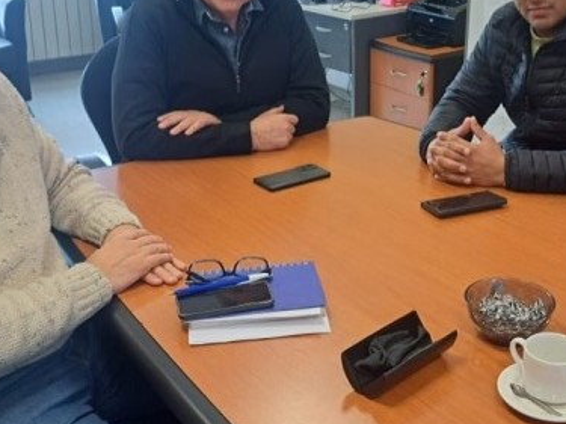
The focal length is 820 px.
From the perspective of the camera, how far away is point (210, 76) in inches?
84.7

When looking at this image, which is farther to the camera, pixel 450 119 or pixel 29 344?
pixel 450 119

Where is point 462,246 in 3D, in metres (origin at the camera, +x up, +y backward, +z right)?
(-0.06, -1.50, 0.33)

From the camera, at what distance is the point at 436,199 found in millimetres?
1708

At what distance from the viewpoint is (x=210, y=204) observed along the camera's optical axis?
68.9 inches

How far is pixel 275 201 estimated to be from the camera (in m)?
1.75

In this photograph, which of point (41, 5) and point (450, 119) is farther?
point (41, 5)

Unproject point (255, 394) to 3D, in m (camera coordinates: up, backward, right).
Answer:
(-0.24, -1.10, -0.03)

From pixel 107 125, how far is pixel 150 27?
1.05 feet

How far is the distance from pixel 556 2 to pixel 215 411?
1.33 m

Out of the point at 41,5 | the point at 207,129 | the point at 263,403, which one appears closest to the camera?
the point at 263,403

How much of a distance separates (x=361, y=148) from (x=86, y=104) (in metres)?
0.75

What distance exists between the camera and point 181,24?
211 centimetres

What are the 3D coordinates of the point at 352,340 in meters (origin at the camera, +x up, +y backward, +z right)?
(-0.19, -1.21, 0.10)

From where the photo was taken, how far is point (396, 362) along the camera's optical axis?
3.61 ft

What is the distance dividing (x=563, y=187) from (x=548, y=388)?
0.82 meters

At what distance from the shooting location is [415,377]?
1.12 m

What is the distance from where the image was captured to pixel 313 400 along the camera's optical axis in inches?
42.5

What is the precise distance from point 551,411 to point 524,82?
120 cm

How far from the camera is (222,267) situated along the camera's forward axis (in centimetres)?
144

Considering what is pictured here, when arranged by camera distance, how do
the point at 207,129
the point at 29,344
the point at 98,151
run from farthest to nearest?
the point at 98,151 → the point at 207,129 → the point at 29,344

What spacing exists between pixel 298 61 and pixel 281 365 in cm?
127

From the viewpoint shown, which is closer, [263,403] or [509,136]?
[263,403]
